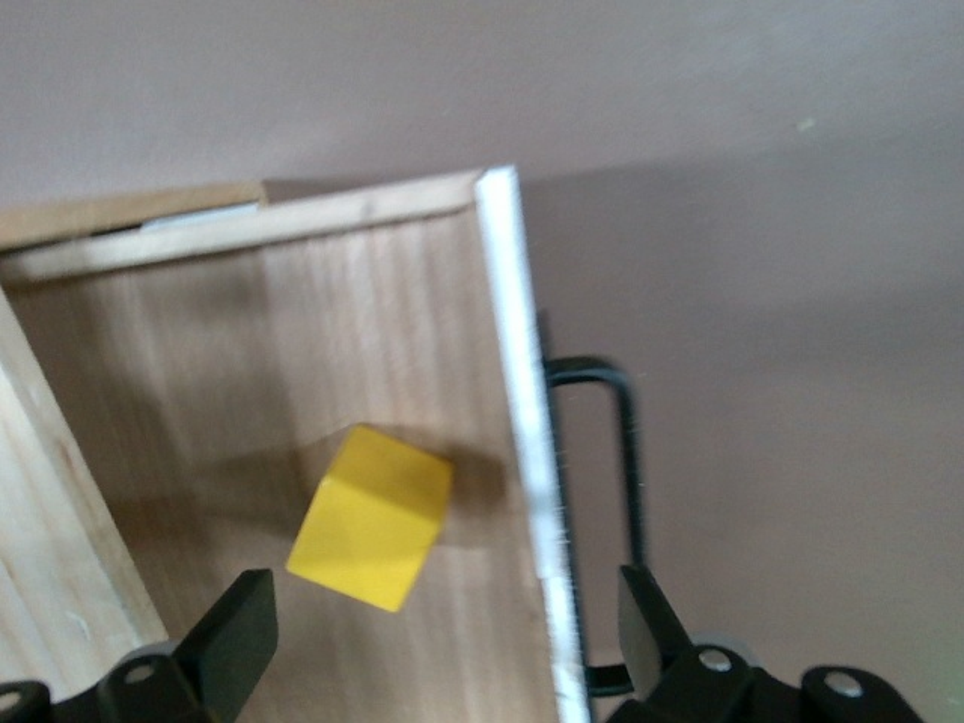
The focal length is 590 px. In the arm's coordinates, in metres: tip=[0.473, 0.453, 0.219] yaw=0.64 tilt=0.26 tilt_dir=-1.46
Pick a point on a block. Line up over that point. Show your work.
Block: pixel (372, 517)
Where the gripper would land: (479, 456)
Error right in the image ≈ -0.031 m
Error up in the image ≈ -0.001 m
Image right, in the arm's axes = (cos(yaw), sin(yaw)) = (cos(0.64), sin(0.64)) = (0.802, 0.597)
Image up, in the arm's axes = (-sin(yaw), cos(yaw)) = (-0.597, 0.802)
Move = error right × image right + error up × image up = -0.031 × (0.802, 0.597) + (-0.001) × (-0.597, 0.802) = (-0.024, -0.019) m
Goal = tip + move = (0.473, 0.453) + (-0.024, -0.019) = (0.449, 0.434) m
Length of the move = √((-0.024)² + (-0.019)²) = 0.031 m
Lined up to begin with (within 0.02 m)? 0.031 ≥ 0.02, so no
